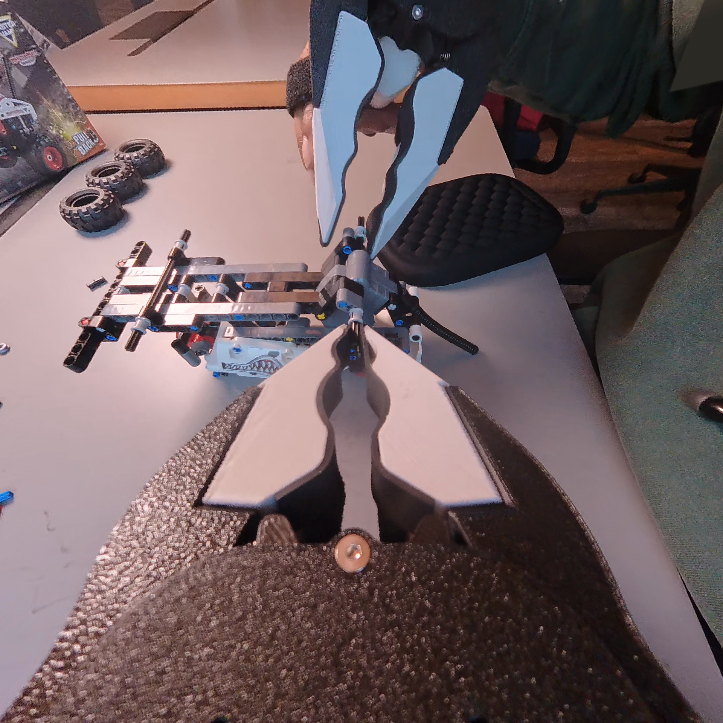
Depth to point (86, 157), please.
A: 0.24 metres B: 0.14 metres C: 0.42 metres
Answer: C
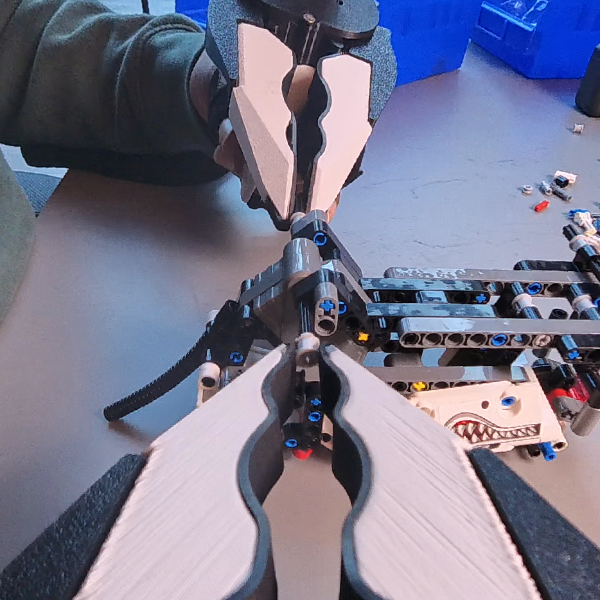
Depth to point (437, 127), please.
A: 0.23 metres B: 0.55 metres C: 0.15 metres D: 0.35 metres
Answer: B
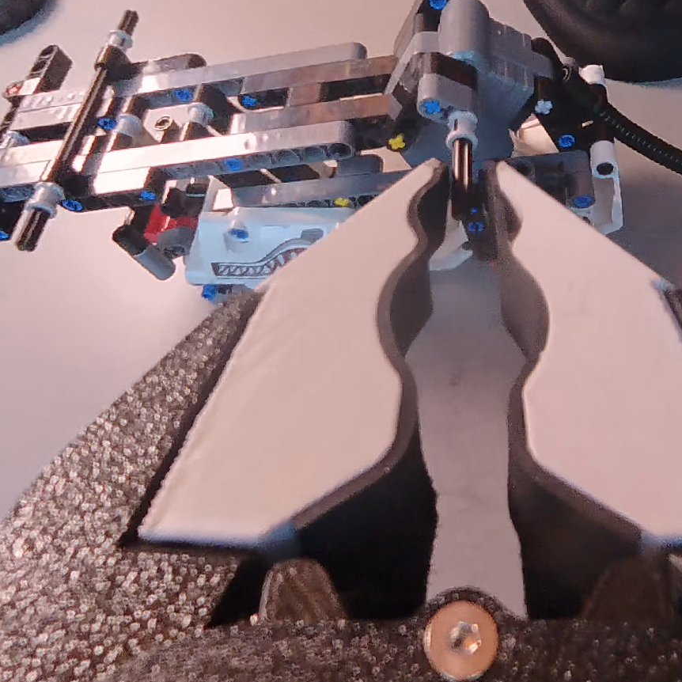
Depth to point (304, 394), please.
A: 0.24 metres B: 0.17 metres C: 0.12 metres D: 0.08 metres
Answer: D
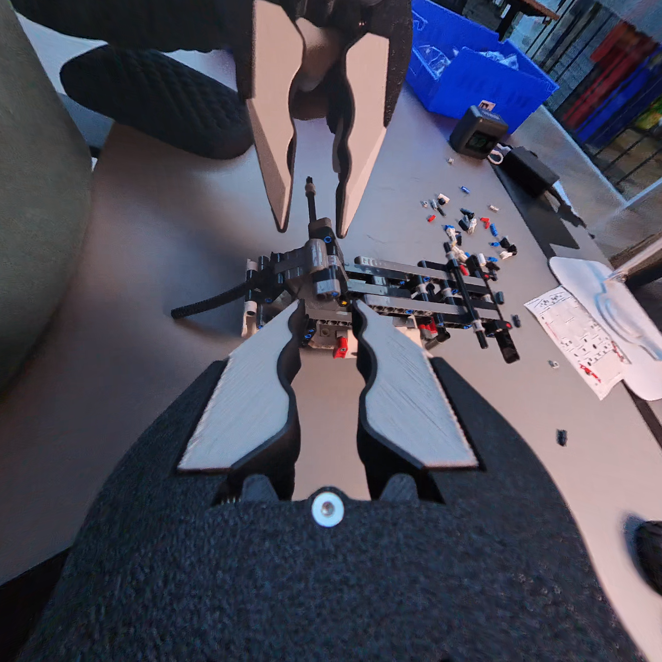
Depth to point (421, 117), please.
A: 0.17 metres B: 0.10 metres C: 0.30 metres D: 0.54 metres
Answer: D
